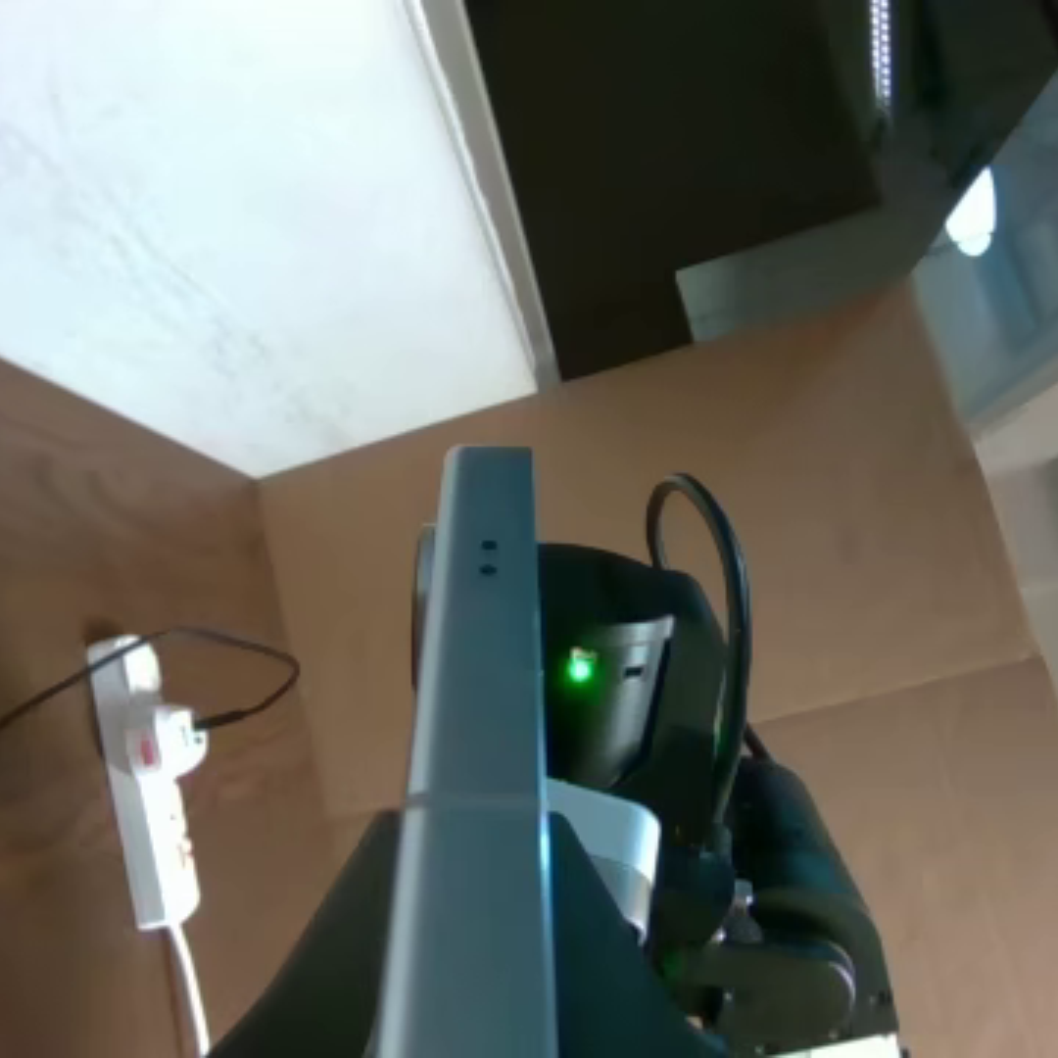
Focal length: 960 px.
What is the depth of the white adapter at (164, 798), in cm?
69.2
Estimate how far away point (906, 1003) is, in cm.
90.6
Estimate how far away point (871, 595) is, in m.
0.96
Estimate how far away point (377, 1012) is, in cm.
6.2
